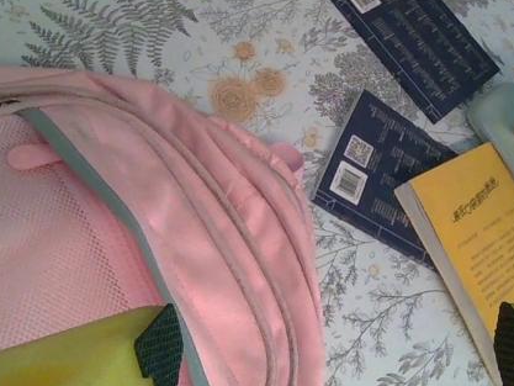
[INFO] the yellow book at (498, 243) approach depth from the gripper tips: 0.307 m
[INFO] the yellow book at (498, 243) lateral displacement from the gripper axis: 0.159 m to the right
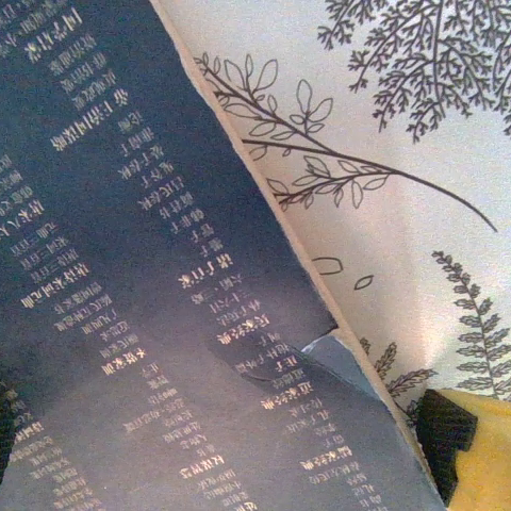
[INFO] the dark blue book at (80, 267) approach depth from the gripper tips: 0.006 m
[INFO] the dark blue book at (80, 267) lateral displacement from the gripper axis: 0.028 m to the left
